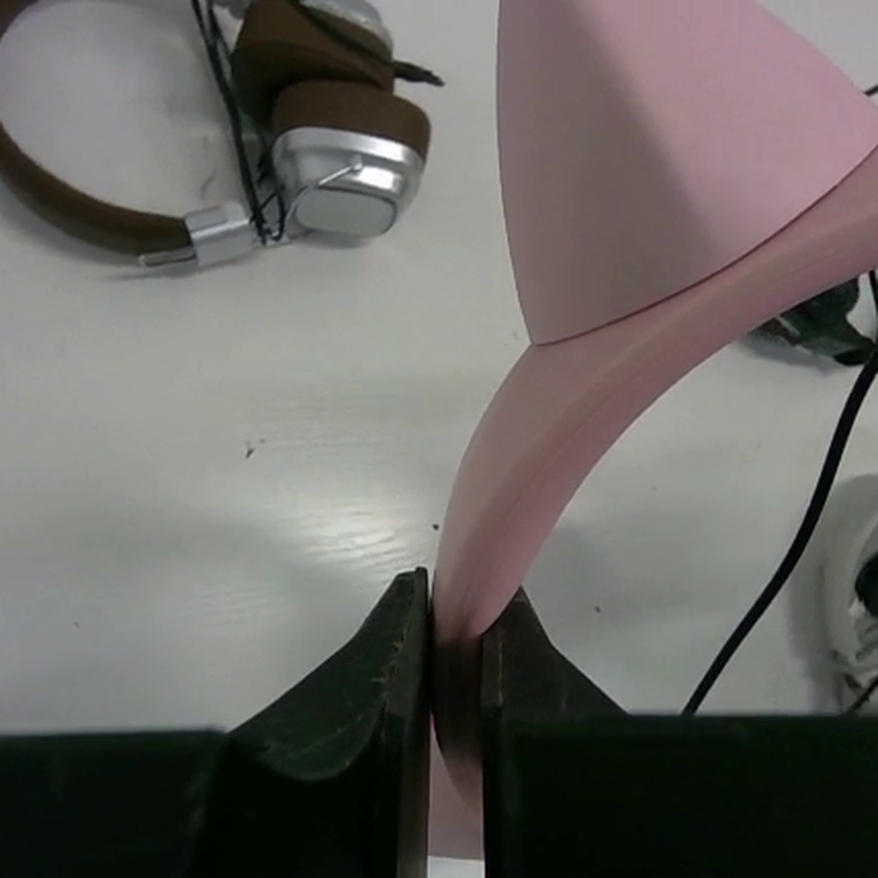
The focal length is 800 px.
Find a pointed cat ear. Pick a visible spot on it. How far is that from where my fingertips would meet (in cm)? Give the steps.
Where the fingertips would meet: at (464, 592), depth: about 14.9 cm
Pointed cat ear: at (672, 132), depth: about 8.8 cm
Ahead = object depth - fingertip depth = 8.8 - 14.9 = -6.1 cm
Right of the fingertips: about 2.6 cm
Down from the fingertips: about -5.8 cm
Total distance = sqrt(ahead^2 + right^2 + down^2) = sqrt((-6.1)^2 + 2.6^2 + (-5.8)^2) = 8.8 cm
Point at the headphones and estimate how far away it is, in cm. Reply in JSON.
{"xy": [314, 70], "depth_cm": 34.8}
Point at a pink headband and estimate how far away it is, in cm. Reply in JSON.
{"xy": [705, 174], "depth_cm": 8.8}
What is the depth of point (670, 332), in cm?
9.3
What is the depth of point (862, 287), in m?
0.578
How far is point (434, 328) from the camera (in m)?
0.429
